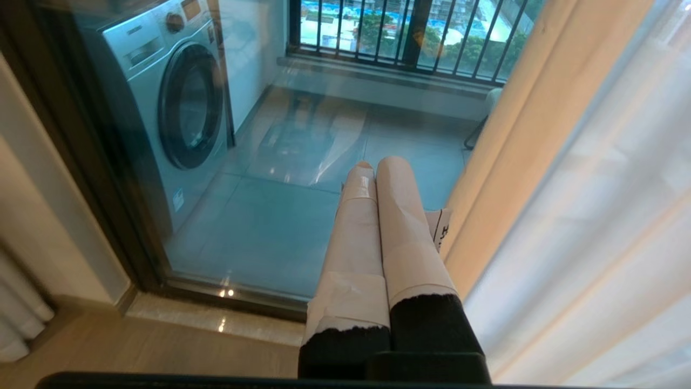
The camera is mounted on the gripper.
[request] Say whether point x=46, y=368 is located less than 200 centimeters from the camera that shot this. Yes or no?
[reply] yes
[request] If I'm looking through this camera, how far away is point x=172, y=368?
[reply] 110.5 centimeters
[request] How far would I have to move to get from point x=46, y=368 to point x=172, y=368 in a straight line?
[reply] 40.9 centimeters
